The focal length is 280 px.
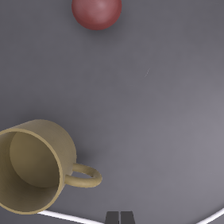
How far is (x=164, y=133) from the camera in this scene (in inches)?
13.27

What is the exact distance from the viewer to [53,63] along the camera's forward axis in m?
0.336

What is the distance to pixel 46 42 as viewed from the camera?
1.096ft

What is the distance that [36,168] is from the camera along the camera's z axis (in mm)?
344

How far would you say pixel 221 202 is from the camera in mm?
341

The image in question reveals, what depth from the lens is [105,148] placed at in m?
0.342
